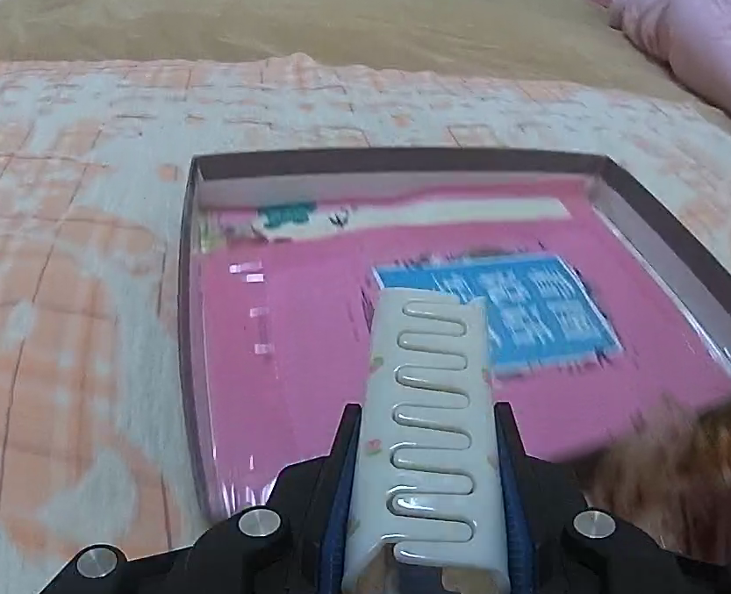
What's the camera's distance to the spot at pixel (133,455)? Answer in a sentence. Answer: Along the camera's viewing axis, the spot at pixel (133,455) is 0.198m out.
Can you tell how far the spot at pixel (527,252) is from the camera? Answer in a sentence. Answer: In camera coordinates, the spot at pixel (527,252) has a depth of 0.329m.
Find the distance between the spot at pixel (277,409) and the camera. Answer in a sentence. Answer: The range from the camera to the spot at pixel (277,409) is 0.226m.
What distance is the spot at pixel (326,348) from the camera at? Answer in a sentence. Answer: Looking through the camera, the spot at pixel (326,348) is about 0.254m away.
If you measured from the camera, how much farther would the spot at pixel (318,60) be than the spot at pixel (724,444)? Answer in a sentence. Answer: The depth gap between the spot at pixel (724,444) and the farther spot at pixel (318,60) is 0.383m.
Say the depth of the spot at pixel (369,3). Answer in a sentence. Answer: The spot at pixel (369,3) sits 0.898m from the camera.
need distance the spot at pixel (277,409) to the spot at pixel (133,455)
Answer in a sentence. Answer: distance from the spot at pixel (277,409) to the spot at pixel (133,455) is roughly 0.065m
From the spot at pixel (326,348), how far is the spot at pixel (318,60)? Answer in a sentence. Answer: The spot at pixel (326,348) and the spot at pixel (318,60) are 0.437m apart.
